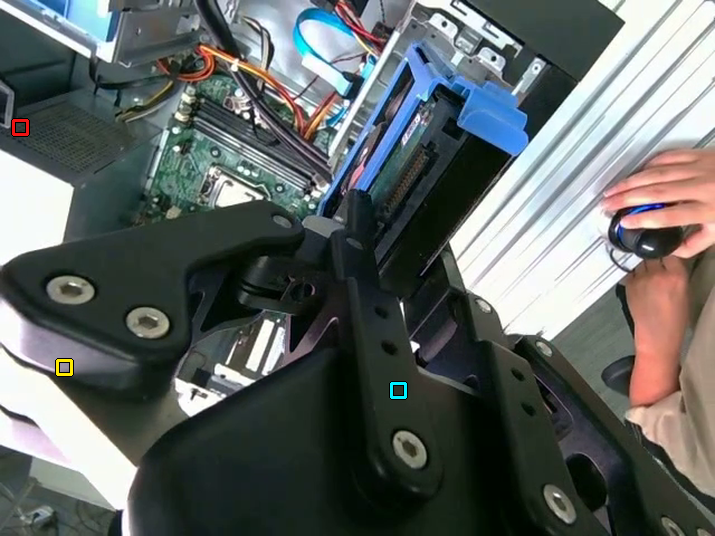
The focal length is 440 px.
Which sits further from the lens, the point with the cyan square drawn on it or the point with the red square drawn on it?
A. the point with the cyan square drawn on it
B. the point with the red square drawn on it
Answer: B
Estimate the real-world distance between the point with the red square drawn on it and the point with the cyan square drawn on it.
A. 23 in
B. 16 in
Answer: B
